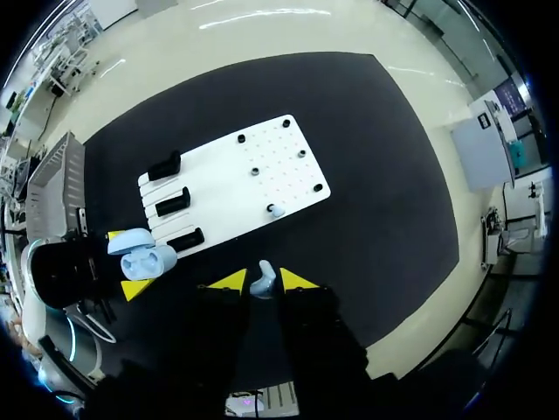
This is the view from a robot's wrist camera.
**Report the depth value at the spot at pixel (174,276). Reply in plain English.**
In camera coordinates, the spot at pixel (174,276) has a depth of 10.1in.

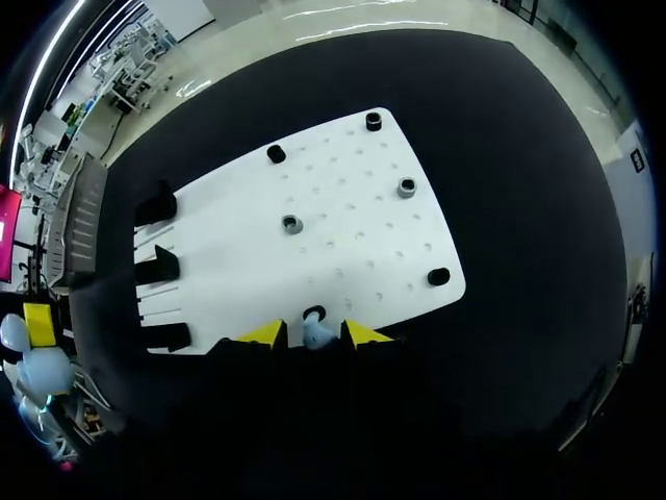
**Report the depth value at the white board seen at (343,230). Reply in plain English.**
In camera coordinates, the white board seen at (343,230) has a depth of 5.7in.

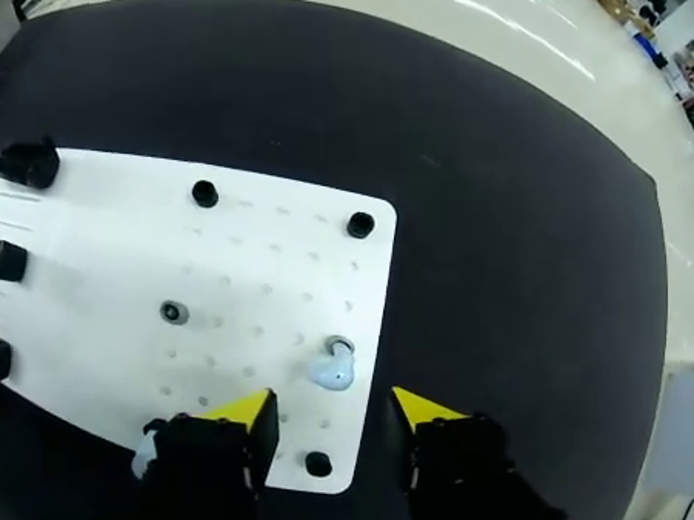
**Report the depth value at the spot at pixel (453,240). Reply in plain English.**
In camera coordinates, the spot at pixel (453,240) has a depth of 7.2in.

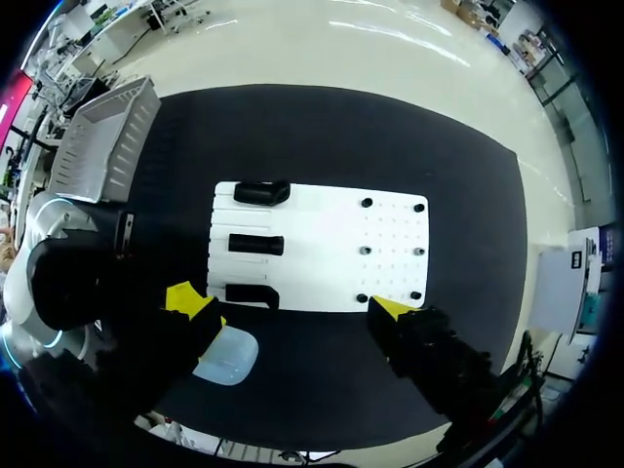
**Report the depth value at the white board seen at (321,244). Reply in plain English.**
In camera coordinates, the white board seen at (321,244) has a depth of 9.8in.

